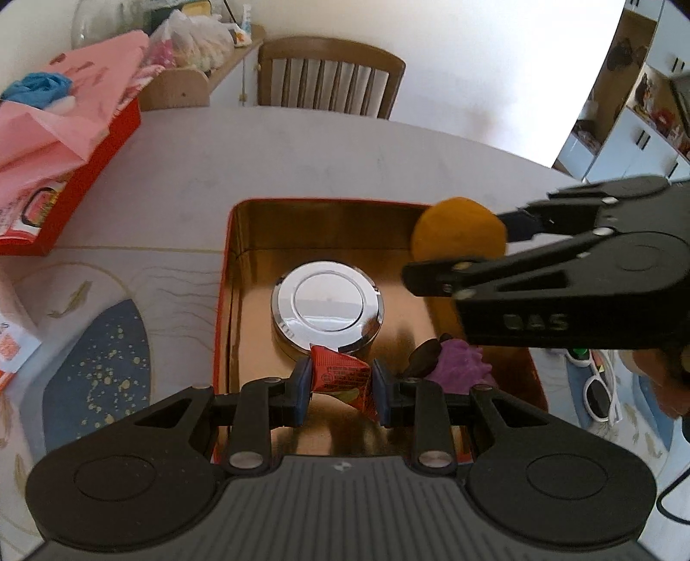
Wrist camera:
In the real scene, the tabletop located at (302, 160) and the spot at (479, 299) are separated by 0.32 meters, point to point.
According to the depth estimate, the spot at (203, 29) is 0.42 meters from the camera.
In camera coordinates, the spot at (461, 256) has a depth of 0.15 meters.
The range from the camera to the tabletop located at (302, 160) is 0.36 meters.
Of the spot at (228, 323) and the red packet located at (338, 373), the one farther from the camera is the spot at (228, 323).
